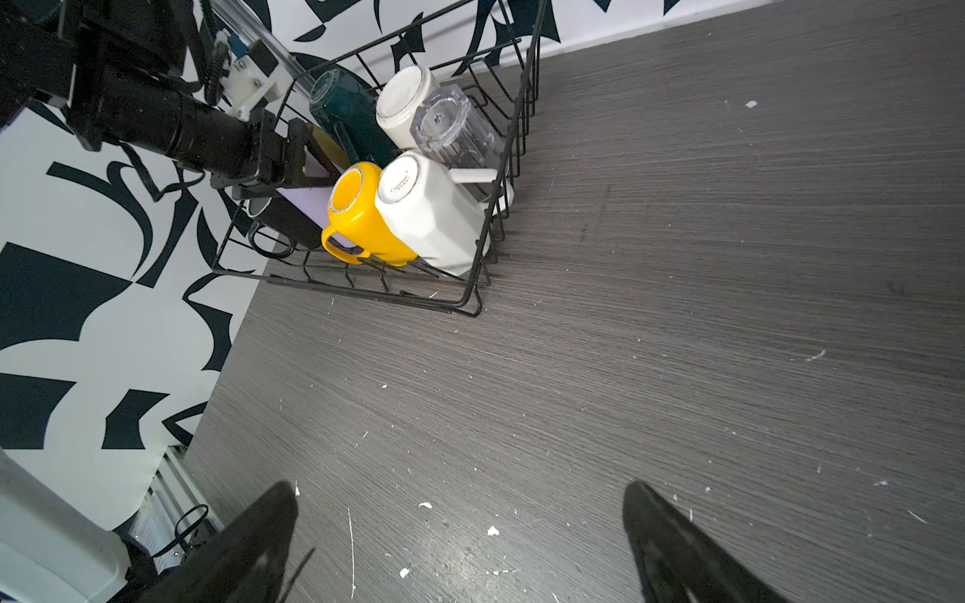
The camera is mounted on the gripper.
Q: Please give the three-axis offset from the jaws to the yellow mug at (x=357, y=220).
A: 0.112 metres to the left; 0.005 metres up; 0.278 metres forward
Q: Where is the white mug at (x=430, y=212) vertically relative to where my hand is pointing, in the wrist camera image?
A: 0.025 metres up
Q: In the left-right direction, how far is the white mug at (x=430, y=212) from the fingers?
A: 0.032 metres to the left
